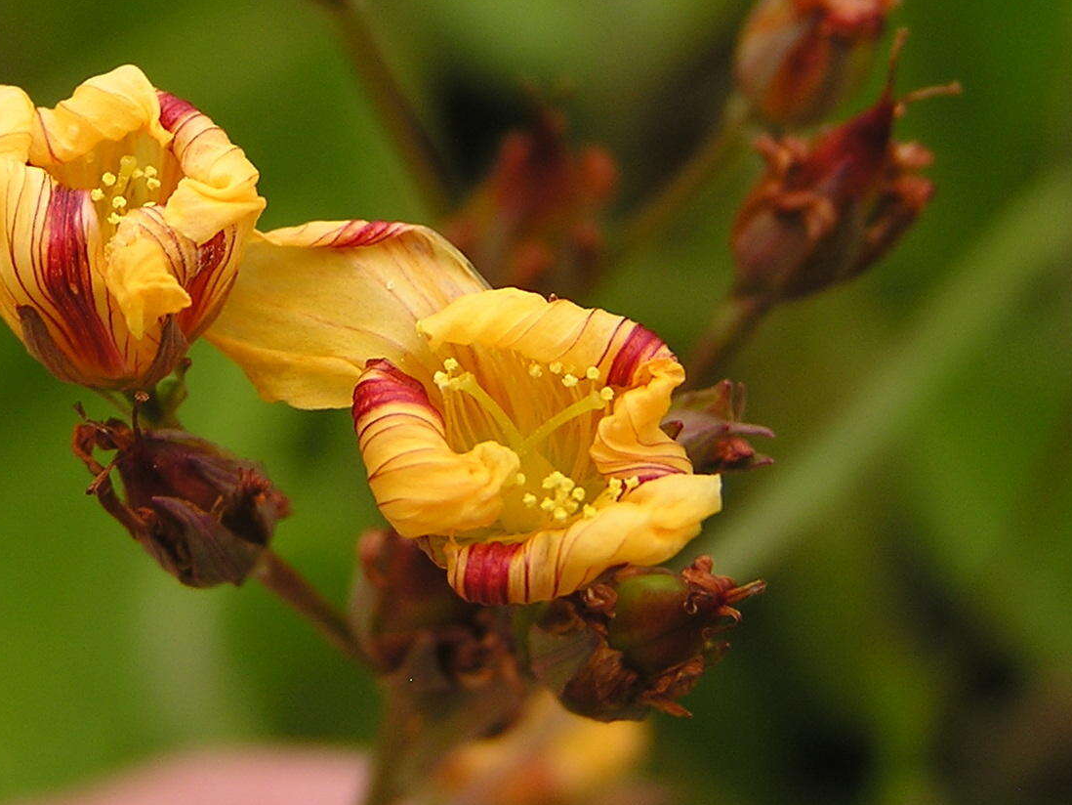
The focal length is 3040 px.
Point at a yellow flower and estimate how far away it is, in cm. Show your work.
Pixel: (474, 405)
Edges: (245, 257), (685, 541)
Apparent span = √((685 − 245)² + (541 − 257)²) = 524 px
Actual span ≈ 2.3 cm
Depth = focal length × actual span / apparent span = 3040 × 2.3 / 524 = 13.3 cm
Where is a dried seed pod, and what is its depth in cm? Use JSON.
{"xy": [184, 499], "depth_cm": 13.7}
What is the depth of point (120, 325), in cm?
13.3
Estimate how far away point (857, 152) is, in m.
0.15
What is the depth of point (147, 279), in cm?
13.0
